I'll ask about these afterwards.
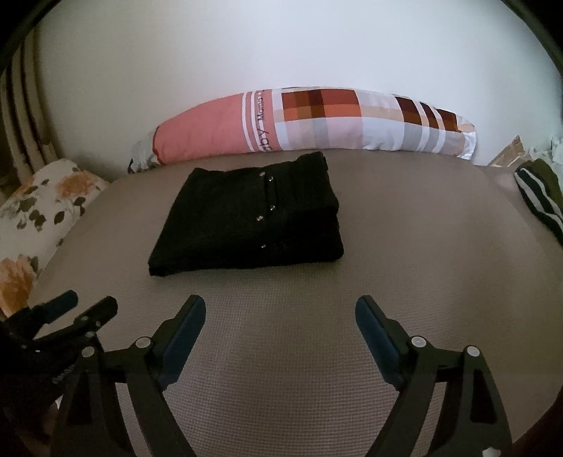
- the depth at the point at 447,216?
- approx. 28.2 cm
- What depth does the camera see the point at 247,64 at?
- approx. 41.9 cm
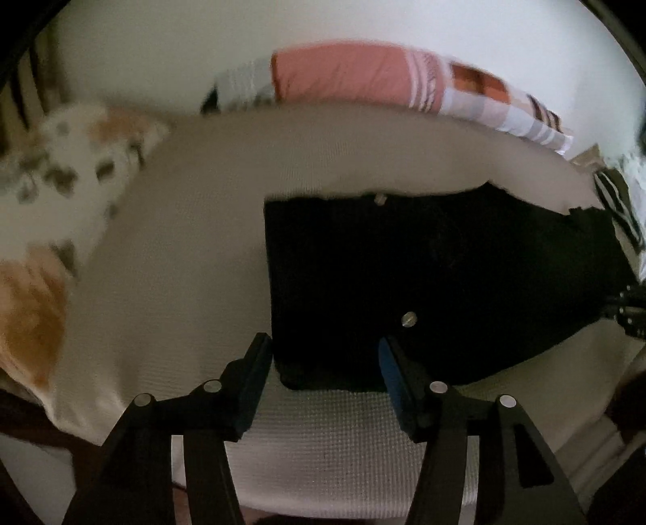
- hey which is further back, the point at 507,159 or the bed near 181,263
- the point at 507,159
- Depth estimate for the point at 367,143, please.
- approx. 34.3 cm
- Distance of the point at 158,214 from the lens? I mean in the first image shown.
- approx. 37.3 cm
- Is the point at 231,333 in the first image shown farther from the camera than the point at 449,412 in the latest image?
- yes
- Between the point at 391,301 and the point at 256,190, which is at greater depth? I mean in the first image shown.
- the point at 256,190
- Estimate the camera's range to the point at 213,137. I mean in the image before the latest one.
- approx. 48.3 cm
